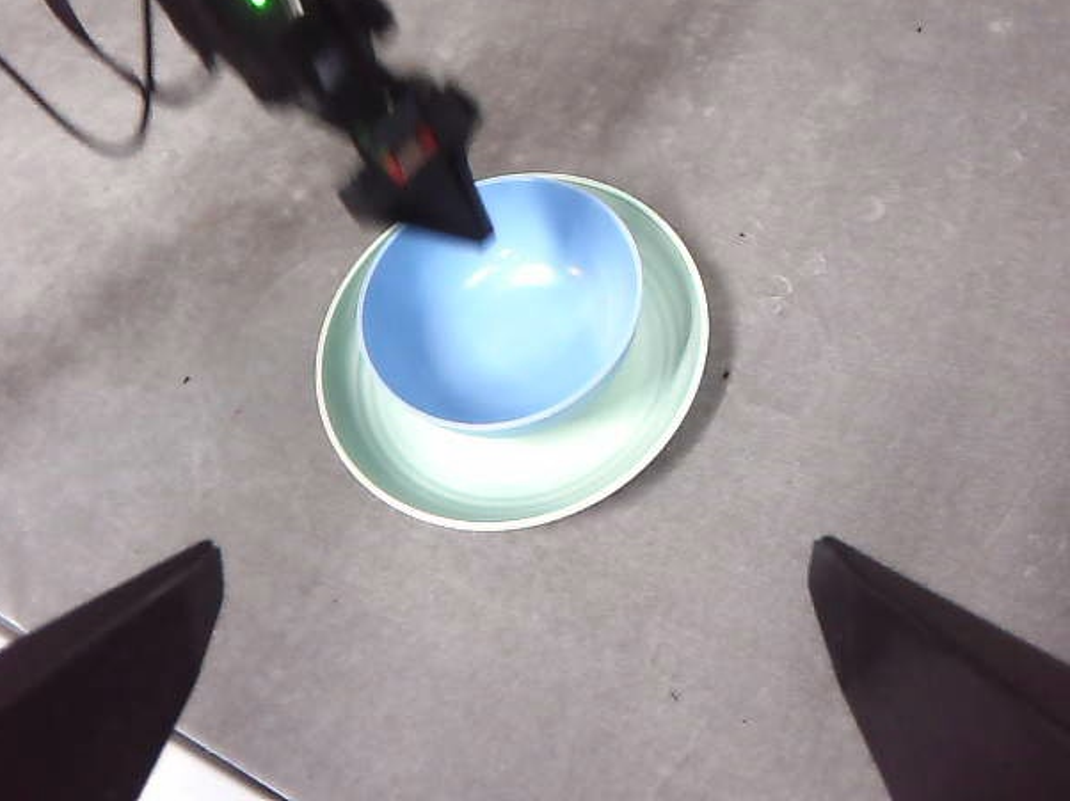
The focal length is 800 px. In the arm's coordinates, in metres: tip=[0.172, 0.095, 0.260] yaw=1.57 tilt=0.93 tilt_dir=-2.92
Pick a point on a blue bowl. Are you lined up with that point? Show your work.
Blue bowl: pixel (491, 334)
Spot straight below the gripper: (679, 739)
Gap right in the picture ≈ -0.079 m
Gap up in the picture ≈ 0.196 m
Picture right, in the arm's axes = (cos(yaw), sin(yaw)) = (cos(1.57), sin(1.57)) = (0.001, 1.000)
Picture up, in the arm's axes = (-sin(yaw), cos(yaw)) = (-1.000, 0.001)
Move = gap right · picture right + gap up · picture up = -0.079 · (0.001, 1.000) + 0.196 · (-1.000, 0.001) = (-0.196, -0.079) m
Target = tip + move = (0.172, 0.095) + (-0.196, -0.079) = (-0.024, 0.016) m
Distance to move = √((-0.196)² + (-0.079)²) = 0.211 m
Lined up (within 0.02 m)? 0.211 ≥ 0.02, so no
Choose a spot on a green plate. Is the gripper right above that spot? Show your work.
Green plate: pixel (527, 476)
Spot straight below the gripper: (679, 739)
Gap right in the picture ≈ -0.061 m
Gap up in the picture ≈ 0.116 m
Picture right, in the arm's axes = (cos(yaw), sin(yaw)) = (cos(1.57), sin(1.57)) = (0.001, 1.000)
Picture up, in the arm's axes = (-sin(yaw), cos(yaw)) = (-1.000, 0.001)
Move = gap right · picture right + gap up · picture up = -0.061 · (0.001, 1.000) + 0.116 · (-1.000, 0.001) = (-0.116, -0.061) m
Target = tip + move = (0.172, 0.095) + (-0.116, -0.061) = (0.056, 0.034) m
Distance to move = √((-0.116)² + (-0.061)²) = 0.131 m
Lined up (within 0.02 m)? 0.131 ≥ 0.02, so no
